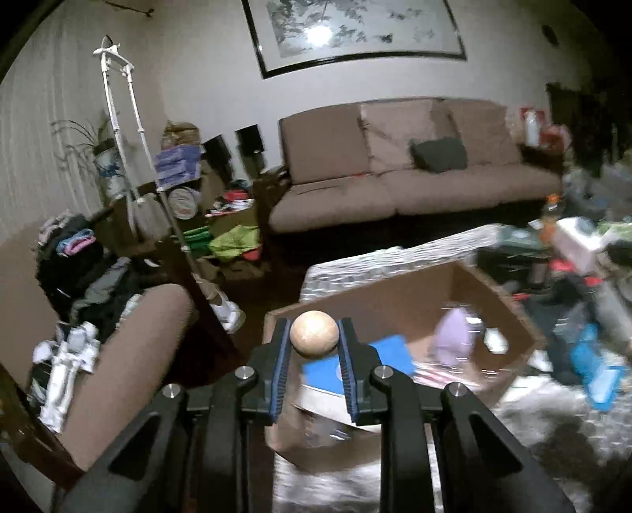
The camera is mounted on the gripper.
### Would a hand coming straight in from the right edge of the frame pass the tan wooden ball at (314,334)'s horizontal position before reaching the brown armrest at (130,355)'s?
yes

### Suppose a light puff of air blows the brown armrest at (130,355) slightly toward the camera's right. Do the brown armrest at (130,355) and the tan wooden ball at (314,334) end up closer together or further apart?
closer together

